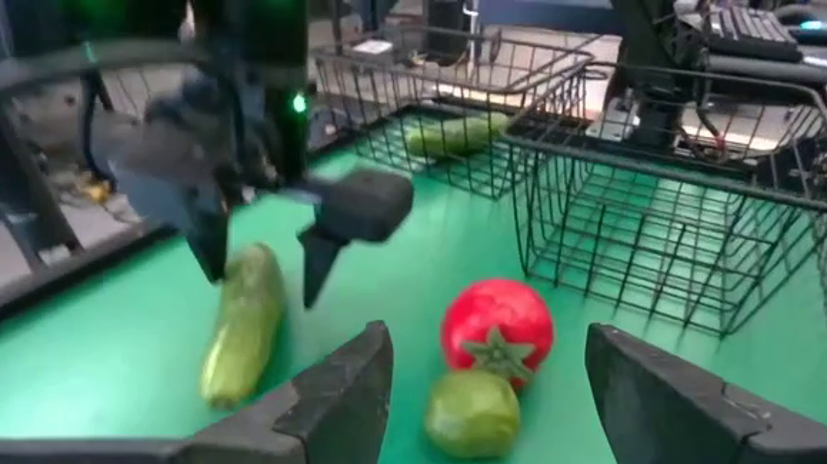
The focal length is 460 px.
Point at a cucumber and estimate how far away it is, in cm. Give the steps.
Position in the image: (253, 299)
Endpoints: (216, 321), (275, 334)
Size in the image = √((275 - 216)² + (334 - 321)²) = 60 px
True size ≈ 3.5 cm
Distance = focal length · true size / size in the image = 460 · 3.5 / 60 = 26.8 cm
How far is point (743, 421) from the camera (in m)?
0.061
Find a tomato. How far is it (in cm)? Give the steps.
Position in the image: (497, 323)
Endpoints: (447, 312), (552, 345)
Size in the image = √((552 - 447)² + (345 - 312)²) = 110 px
True size ≈ 6.5 cm
Distance = focal length · true size / size in the image = 460 · 6.5 / 110 = 27.2 cm
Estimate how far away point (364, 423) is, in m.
0.081
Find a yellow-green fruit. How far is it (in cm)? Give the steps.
Position in the image: (472, 421)
Endpoints: (426, 414), (519, 414)
Size in the image = 519 - 426 = 93 px
True size ≈ 4.9 cm
Distance = focal length · true size / size in the image = 460 · 4.9 / 93 = 24.2 cm
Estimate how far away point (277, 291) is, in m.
0.326
